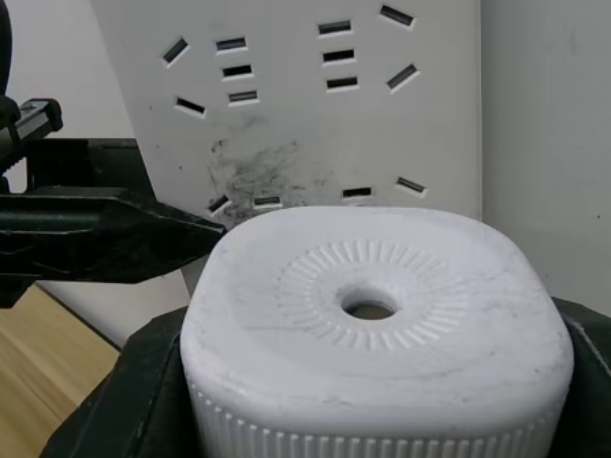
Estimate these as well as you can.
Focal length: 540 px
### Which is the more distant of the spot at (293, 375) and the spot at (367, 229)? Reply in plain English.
The spot at (367, 229) is more distant.

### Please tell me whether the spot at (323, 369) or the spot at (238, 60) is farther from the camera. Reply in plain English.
That would be the spot at (238, 60).

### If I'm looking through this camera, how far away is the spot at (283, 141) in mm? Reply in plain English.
Its depth is about 132 millimetres.

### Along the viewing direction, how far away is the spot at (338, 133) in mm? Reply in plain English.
The camera is 131 millimetres from the spot at (338, 133).

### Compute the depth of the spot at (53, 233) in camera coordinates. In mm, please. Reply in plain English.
Depth: 134 millimetres.

